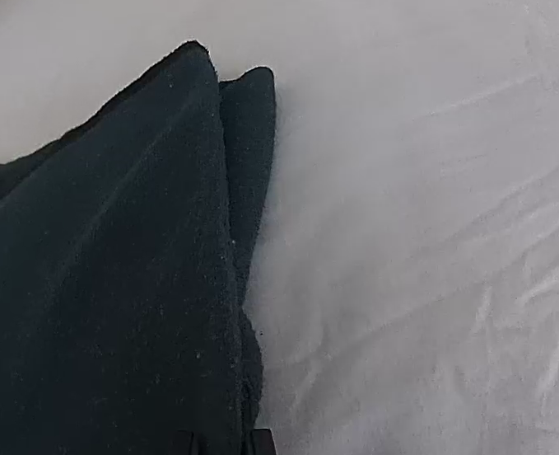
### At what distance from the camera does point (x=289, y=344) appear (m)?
Approximately 0.172 m.

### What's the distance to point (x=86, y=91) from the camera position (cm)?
Approximately 37.4 cm.

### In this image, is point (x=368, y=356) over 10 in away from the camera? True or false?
False.

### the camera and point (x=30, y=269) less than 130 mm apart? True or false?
False.

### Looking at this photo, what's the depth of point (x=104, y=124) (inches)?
Approximately 11.2 in.

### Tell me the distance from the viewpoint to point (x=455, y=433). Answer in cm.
Approximately 13.3 cm.

